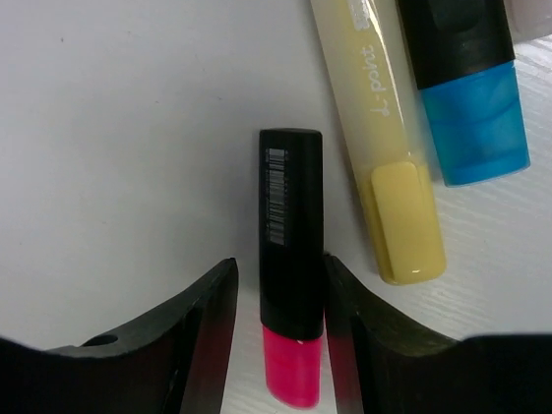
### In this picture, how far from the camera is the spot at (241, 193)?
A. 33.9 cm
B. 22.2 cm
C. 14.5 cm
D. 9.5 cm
C

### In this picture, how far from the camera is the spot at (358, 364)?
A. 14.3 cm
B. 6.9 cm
B

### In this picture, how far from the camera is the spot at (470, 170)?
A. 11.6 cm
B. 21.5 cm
A

